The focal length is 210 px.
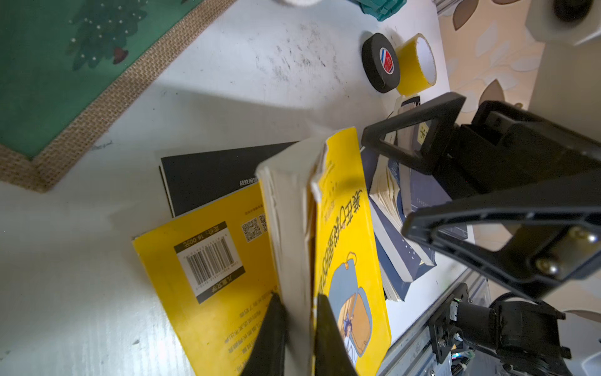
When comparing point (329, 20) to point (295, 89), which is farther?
point (329, 20)

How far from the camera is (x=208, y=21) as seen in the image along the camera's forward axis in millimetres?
186

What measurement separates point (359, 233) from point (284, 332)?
3.83 inches

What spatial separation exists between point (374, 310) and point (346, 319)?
0.154 ft

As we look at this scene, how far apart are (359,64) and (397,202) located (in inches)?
8.87

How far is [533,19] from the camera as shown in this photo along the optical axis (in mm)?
520

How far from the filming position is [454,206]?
11.3 cm

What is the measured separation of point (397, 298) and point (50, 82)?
1.089ft

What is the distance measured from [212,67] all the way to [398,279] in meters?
0.281

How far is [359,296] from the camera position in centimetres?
15.4

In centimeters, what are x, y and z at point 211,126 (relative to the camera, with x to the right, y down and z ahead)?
(-7.5, -4.9, 17.9)

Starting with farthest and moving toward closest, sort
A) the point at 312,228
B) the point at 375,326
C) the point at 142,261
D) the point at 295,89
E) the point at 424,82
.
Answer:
the point at 424,82 > the point at 295,89 > the point at 375,326 > the point at 142,261 > the point at 312,228

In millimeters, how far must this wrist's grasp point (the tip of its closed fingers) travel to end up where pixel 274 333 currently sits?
27

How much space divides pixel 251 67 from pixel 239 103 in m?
0.042

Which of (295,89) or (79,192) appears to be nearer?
(79,192)

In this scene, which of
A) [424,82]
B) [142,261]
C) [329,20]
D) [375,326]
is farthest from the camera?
[424,82]

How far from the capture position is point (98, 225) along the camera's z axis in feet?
0.425

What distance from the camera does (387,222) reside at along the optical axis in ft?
0.746

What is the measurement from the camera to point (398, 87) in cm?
39.4

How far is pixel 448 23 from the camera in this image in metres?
0.650

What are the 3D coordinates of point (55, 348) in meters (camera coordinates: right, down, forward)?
(-0.133, 0.082, 0.114)

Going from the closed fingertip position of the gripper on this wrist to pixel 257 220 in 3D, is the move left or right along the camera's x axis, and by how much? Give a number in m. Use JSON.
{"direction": "left", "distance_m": 0.032}

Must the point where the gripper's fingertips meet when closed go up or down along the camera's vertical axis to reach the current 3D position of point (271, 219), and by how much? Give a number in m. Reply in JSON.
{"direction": "up", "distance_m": 0.039}

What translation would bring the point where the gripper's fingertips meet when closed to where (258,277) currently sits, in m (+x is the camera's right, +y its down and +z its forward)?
(-0.031, 0.012, 0.061)

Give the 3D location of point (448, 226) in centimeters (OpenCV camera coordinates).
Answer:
(8.2, 2.0, 11.5)

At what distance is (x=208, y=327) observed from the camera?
0.445 ft
